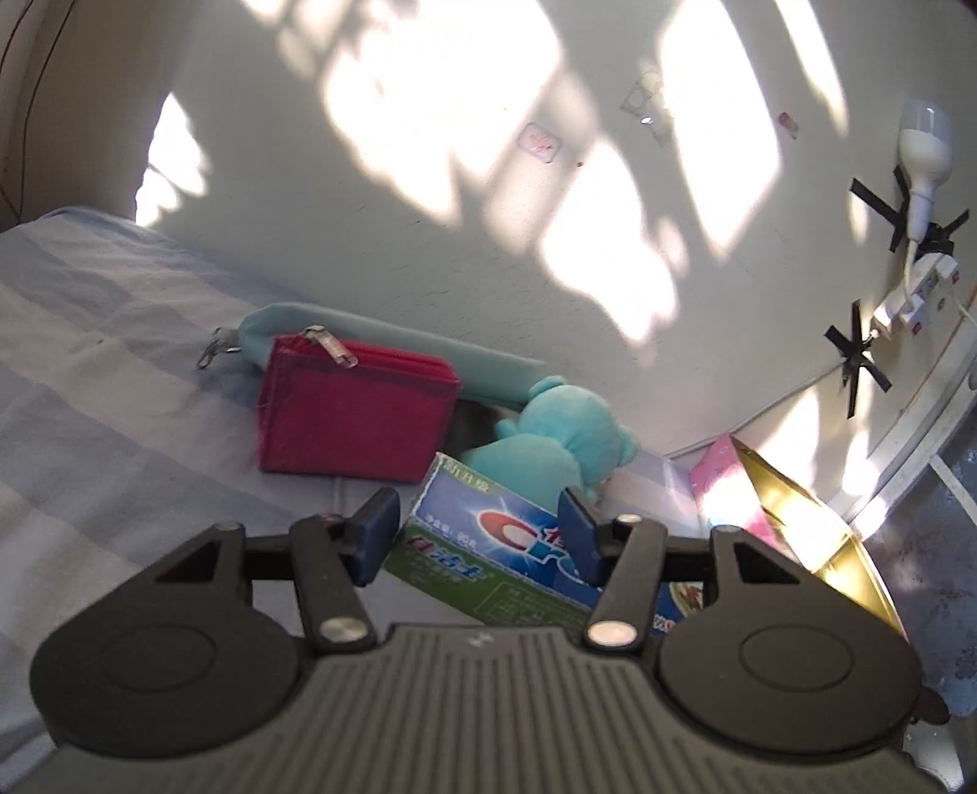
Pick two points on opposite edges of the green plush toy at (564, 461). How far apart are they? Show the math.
Actual size ≈ 7.1 cm
Edges: (519, 416), (596, 493)
Size in the image = sqrt((596 - 519)^2 + (493 - 416)^2) = 109 px
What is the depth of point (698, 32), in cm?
26.6
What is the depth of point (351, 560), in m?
0.095
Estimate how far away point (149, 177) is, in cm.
31.1
